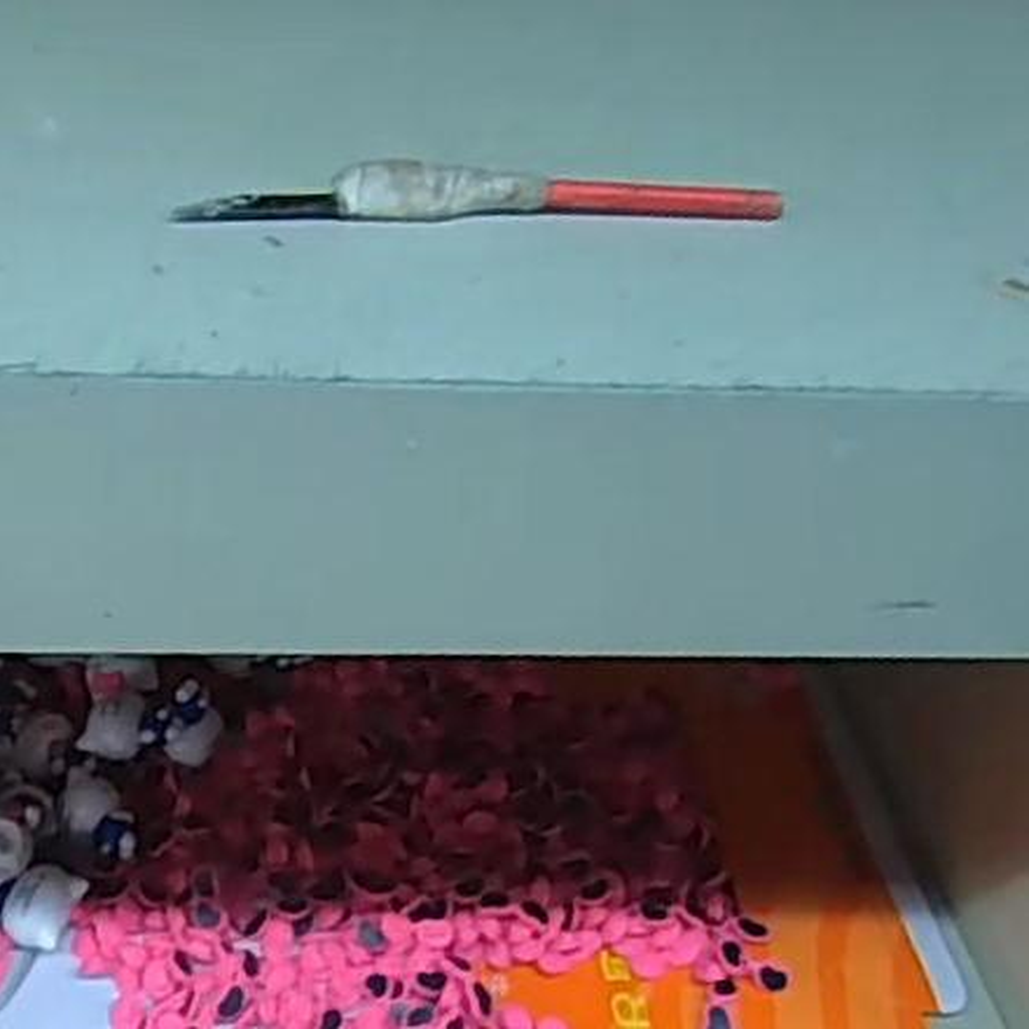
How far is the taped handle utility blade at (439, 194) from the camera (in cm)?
26.9
